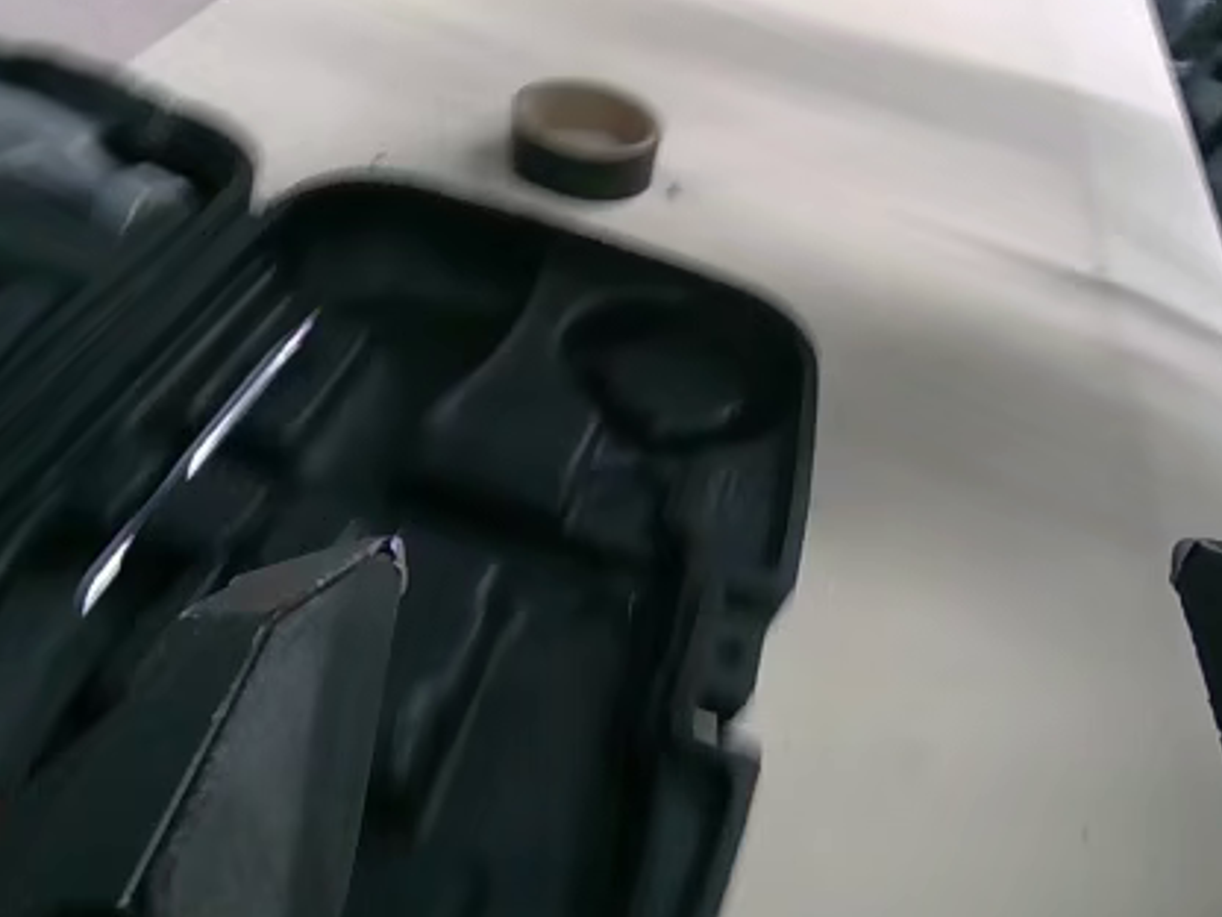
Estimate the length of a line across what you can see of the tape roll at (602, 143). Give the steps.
Physical span ≈ 4.5 cm
Edges: (511, 128), (656, 153)
Span in the image = √((656 − 511)² + (153 − 128)²) = 147 px
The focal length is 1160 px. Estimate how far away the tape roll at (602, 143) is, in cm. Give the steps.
Depth = focal length × physical span ÷ span in the image = 1160 × 4.5 ÷ 147 = 35.5 cm
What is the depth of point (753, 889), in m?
0.20
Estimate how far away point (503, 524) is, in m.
0.23
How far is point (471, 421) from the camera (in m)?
0.24
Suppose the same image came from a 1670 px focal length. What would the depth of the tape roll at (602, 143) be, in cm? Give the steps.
Depth = focal length × physical span ÷ span in the image = 1670 × 4.5 ÷ 147 = 51.1 cm
